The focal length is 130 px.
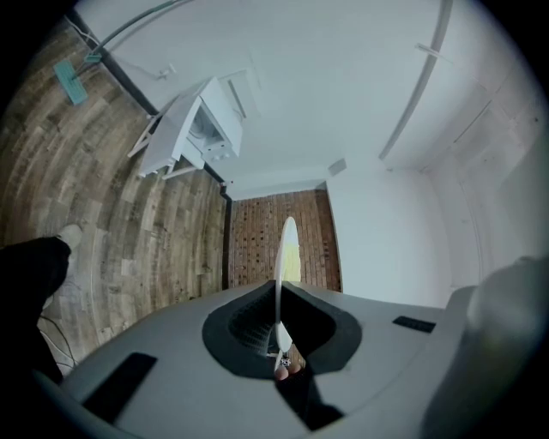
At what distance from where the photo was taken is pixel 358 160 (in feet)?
4.233

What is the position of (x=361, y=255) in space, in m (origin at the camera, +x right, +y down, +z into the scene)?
(0.895, 0.386, 1.178)

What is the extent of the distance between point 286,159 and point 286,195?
47.2 cm

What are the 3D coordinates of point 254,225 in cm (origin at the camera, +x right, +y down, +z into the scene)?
(-27.0, 9.9, 162.3)

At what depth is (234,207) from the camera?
1769 mm

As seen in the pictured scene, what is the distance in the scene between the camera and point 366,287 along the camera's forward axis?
3.537 ft

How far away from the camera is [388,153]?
42.35 inches

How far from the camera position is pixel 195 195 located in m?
1.206

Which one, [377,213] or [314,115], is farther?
[377,213]

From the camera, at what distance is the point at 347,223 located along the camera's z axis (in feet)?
4.227

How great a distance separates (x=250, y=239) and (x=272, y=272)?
0.473m

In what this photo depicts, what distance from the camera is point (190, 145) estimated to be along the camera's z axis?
0.657 meters

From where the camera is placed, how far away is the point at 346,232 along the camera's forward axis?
126.9 centimetres

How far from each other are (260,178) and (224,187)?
508mm

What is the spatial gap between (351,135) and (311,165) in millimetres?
542

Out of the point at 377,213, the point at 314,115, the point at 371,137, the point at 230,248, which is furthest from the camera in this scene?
the point at 230,248

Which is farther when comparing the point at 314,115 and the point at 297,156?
the point at 297,156

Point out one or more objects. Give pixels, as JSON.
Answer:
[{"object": "plate", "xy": [286, 249]}]
